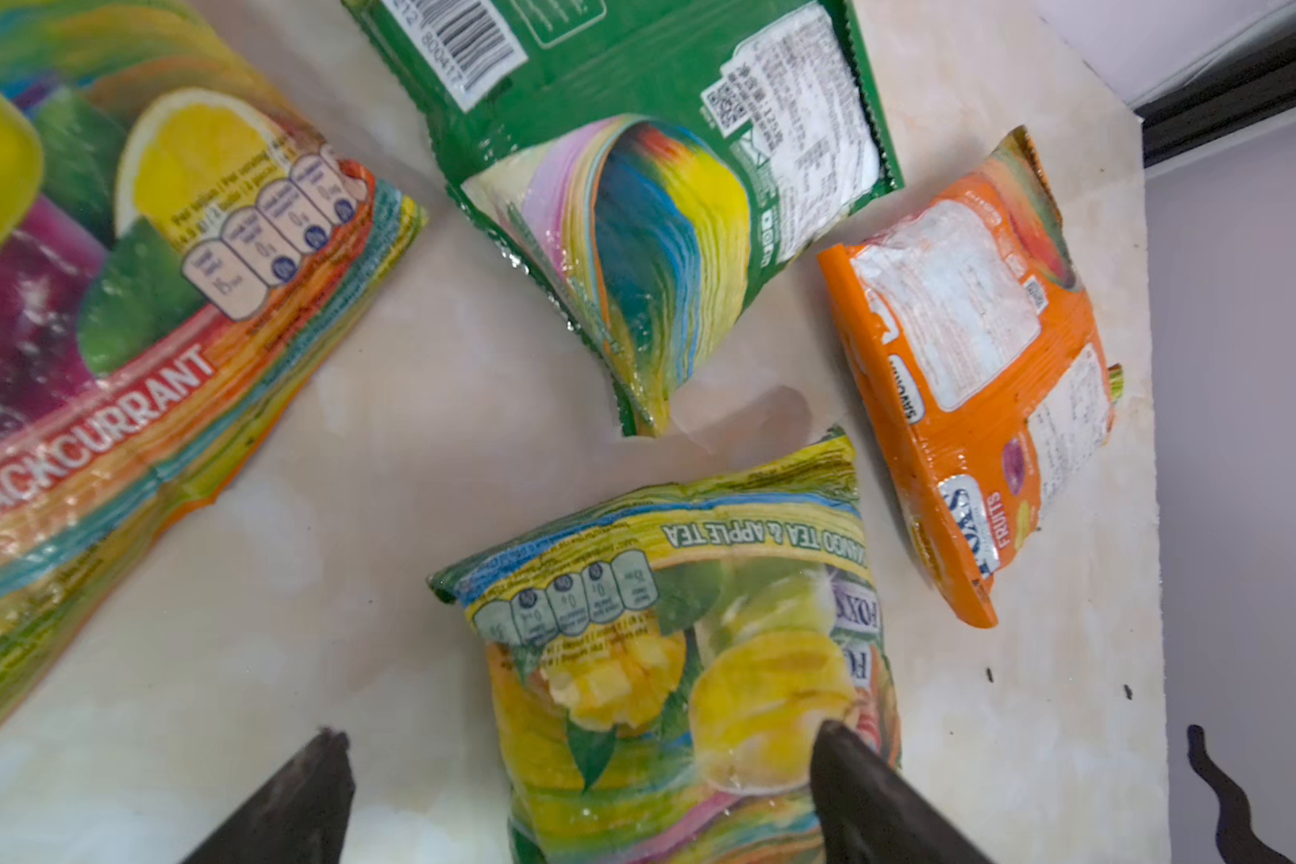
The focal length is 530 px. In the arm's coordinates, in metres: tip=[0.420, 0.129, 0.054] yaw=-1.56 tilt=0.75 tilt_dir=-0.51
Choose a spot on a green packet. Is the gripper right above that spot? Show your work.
Green packet: pixel (659, 139)
Where the gripper would land: (560, 741)
Gap right in the image: about 0.022 m
Gap up in the image: about 0.129 m
Image right, in the arm's axes = (cos(yaw), sin(yaw)) = (cos(-1.56), sin(-1.56)) = (0.011, -1.000)
Image up, in the arm's axes = (-sin(yaw), cos(yaw)) = (1.000, 0.011)
Move = gap right * image right + gap up * image up = 0.022 * (0.011, -1.000) + 0.129 * (1.000, 0.011) = (0.129, -0.021) m
Target = tip + move = (0.420, 0.129) + (0.129, -0.021) = (0.549, 0.108) m
Distance to move = sqrt(0.129^2 + (-0.021)^2) = 0.131 m
Lined up (within 0.02 m)? 0.131 >= 0.02, so no
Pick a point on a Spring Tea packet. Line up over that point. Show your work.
Spring Tea packet: pixel (115, 247)
Where the gripper would land: (560, 741)
Gap right in the image: about -0.078 m
Gap up in the image: about 0.077 m
Image right, in the arm's axes = (cos(yaw), sin(yaw)) = (cos(-1.56), sin(-1.56)) = (0.011, -1.000)
Image up, in the arm's axes = (-sin(yaw), cos(yaw)) = (1.000, 0.011)
Move = gap right * image right + gap up * image up = -0.078 * (0.011, -1.000) + 0.077 * (1.000, 0.011) = (0.076, 0.079) m
Target = tip + move = (0.420, 0.129) + (0.076, 0.079) = (0.496, 0.208) m
Distance to move = sqrt(0.076^2 + 0.079^2) = 0.110 m
Already lined up (within 0.02 m)? 0.110 >= 0.02, so no
